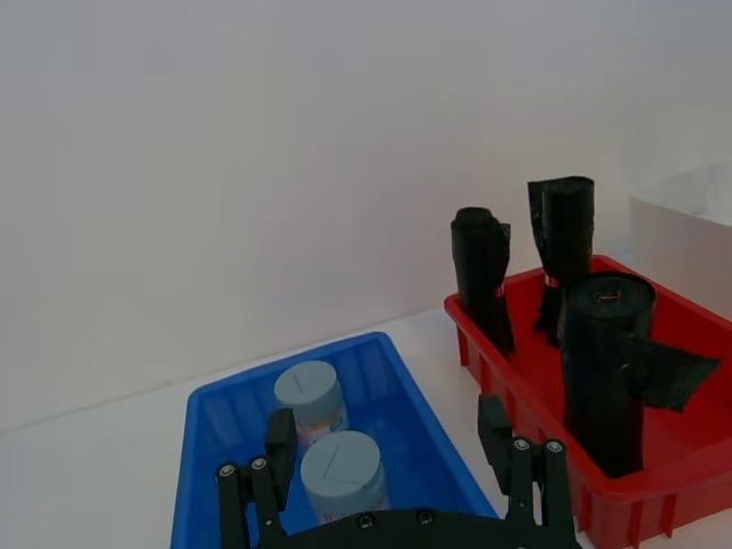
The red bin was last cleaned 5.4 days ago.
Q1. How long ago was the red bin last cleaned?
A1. 5.4 days ago

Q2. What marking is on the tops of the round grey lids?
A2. A thin straight line

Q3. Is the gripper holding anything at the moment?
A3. No, its jaws are open

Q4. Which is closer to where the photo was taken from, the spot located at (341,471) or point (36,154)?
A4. the spot located at (341,471)

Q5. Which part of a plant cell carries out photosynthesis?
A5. The chloroplast

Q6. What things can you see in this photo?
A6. A blue bin with two grey-lidded containers, a red bin with three black-wrapped objects, part of a white box, and a black gripper against a pale wall.

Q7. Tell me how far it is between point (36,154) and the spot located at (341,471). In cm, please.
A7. 37.3 cm

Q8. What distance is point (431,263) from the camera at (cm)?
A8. 53.4 cm

